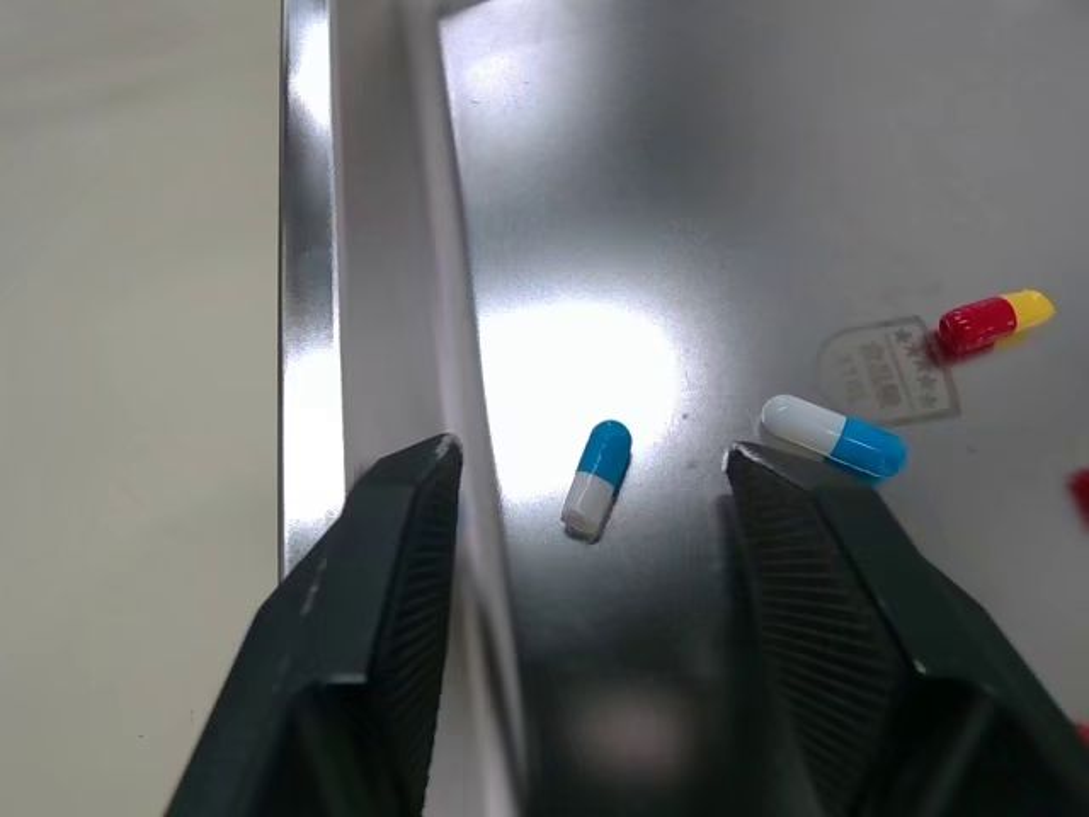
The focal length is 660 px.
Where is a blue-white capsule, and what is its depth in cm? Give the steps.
Pixel: (848, 441)
Endpoints: (764, 406), (904, 464)
Size in the image = sqrt((904 - 764)^2 + (464 - 406)^2) = 152 px
True size ≈ 2.3 cm
Depth = focal length * true size / size in the image = 660 * 2.3 / 152 = 10.0 cm
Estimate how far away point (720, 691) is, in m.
0.10
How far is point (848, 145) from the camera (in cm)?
13.5
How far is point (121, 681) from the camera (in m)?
0.11
